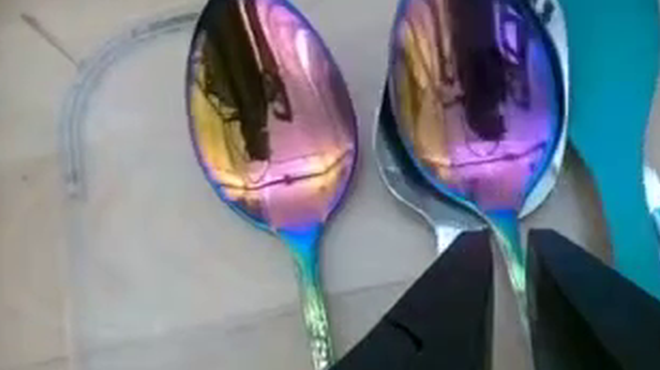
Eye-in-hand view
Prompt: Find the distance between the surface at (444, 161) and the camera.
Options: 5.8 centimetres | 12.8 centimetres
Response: 12.8 centimetres

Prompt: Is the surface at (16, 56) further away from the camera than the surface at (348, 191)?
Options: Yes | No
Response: Yes

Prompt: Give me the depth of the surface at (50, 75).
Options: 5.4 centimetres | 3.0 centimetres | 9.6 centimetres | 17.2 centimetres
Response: 17.2 centimetres

